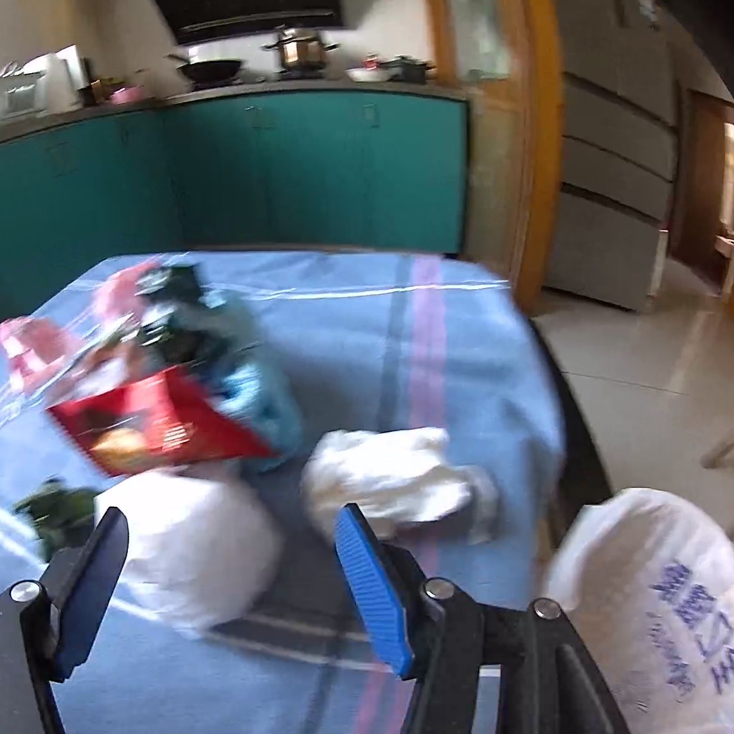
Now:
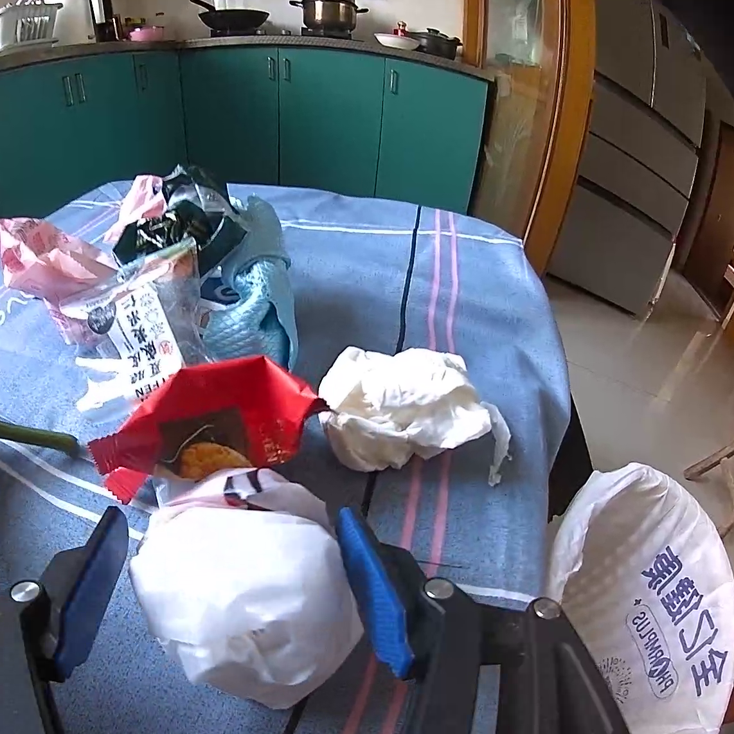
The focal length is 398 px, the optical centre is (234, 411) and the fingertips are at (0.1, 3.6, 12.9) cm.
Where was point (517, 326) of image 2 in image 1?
[501, 375]
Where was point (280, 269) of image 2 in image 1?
[263, 361]
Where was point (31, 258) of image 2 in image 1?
[38, 364]
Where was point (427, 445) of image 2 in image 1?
[406, 521]
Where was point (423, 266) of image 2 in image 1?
[404, 326]
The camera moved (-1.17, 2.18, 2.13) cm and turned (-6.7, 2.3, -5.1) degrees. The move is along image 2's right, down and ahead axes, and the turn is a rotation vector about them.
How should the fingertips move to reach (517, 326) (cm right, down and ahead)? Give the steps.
In image 1: (501, 375)
Lens distortion: too large to triangulate
Depth ~ 22.5 cm
Right of the camera ~ 20.1 cm
Down from the camera ~ -6.0 cm
From the fingertips = (right, down, depth) - fingertips = (20.1, -6.0, 22.5) - (0.1, 3.6, 12.9) = (20.0, -9.6, 9.6) cm
Would closing now pinch that exact spot? no
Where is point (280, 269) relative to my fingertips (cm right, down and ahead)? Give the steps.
In image 1: (263, 361)
Lens distortion: too large to triangulate
Depth ~ 19.8 cm
Right of the camera ~ 2.4 cm
Down from the camera ~ -7.4 cm
From the fingertips = (right, down, depth) - fingertips = (2.4, -7.4, 19.8) - (0.1, 3.6, 12.9) = (2.3, -11.0, 6.9) cm
Would closing now pinch that exact spot? no
